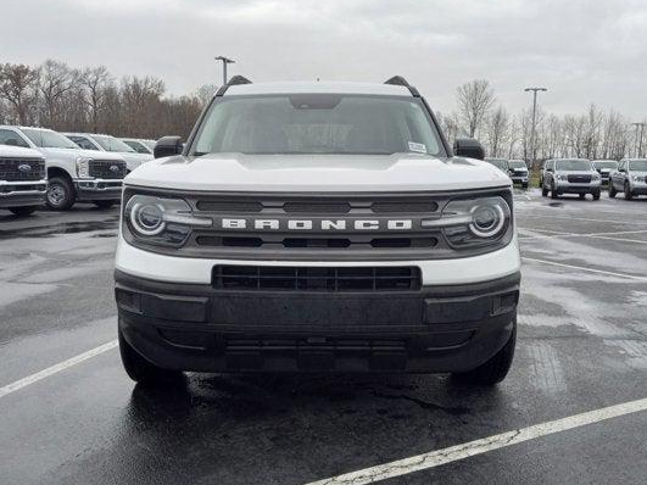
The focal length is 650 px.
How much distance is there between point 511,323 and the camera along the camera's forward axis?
3.31 metres

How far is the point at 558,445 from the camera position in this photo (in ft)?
10.4

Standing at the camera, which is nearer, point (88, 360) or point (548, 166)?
point (88, 360)

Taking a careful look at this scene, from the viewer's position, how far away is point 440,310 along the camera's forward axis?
2.89m

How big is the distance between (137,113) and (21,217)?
6545 centimetres

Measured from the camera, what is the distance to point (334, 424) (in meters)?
3.38

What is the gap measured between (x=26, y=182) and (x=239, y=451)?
1317 cm

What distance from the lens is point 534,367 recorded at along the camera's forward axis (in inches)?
170

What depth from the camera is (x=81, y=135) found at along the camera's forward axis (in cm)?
2010

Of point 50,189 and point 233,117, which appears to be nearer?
point 233,117

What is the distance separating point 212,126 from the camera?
454cm

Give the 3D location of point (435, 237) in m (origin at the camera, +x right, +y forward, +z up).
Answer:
(0.51, 2.97, 0.02)

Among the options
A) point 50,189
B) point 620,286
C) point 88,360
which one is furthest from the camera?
point 50,189

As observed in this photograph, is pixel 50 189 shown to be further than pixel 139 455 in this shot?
Yes

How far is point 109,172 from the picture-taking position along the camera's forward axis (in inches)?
693

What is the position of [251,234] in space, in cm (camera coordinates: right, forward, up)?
(-32, 290, 4)

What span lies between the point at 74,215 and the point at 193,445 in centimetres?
1470

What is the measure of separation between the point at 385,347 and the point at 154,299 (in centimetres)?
108

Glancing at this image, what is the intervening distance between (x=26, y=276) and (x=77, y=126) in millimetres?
73183

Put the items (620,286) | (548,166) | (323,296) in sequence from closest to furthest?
(323,296) → (620,286) → (548,166)

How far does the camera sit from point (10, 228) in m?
12.8

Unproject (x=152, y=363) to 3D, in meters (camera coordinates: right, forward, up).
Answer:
(-0.87, 3.31, -0.62)

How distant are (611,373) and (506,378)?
0.71 metres
